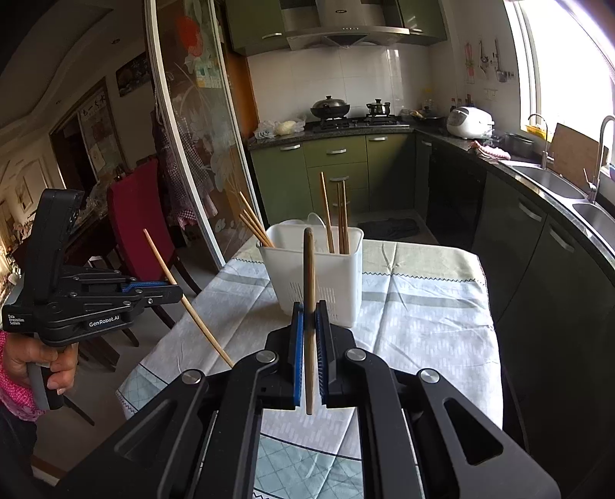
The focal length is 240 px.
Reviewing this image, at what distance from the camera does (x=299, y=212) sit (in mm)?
1976

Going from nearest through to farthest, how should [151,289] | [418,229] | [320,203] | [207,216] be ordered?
[151,289], [207,216], [418,229], [320,203]

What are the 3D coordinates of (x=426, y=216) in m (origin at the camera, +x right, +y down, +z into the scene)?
(0.904, -0.252, 1.632)

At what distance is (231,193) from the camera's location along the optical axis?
136.1cm

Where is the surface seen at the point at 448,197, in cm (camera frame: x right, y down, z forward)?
(84.5, -31.4, 121.4)

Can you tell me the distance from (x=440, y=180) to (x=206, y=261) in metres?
1.873

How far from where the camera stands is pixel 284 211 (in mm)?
1976

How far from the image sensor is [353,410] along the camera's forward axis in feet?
0.853

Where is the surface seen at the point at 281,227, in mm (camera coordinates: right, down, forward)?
(-40, -34, 366)

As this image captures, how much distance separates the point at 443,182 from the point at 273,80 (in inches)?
66.18

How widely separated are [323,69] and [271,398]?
2.332 m

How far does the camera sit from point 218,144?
3.975ft

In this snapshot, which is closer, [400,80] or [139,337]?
[139,337]

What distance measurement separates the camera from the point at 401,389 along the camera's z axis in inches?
2.53

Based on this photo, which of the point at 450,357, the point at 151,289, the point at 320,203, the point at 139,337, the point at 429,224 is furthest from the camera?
the point at 320,203

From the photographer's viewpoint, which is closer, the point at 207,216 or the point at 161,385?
the point at 161,385

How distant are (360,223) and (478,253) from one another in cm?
108.7

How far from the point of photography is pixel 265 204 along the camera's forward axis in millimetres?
1933

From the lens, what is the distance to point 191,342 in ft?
1.275

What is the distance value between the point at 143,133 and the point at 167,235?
1.805 m

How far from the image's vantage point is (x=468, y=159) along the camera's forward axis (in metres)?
0.914

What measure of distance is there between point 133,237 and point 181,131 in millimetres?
518

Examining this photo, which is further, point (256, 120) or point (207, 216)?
point (256, 120)
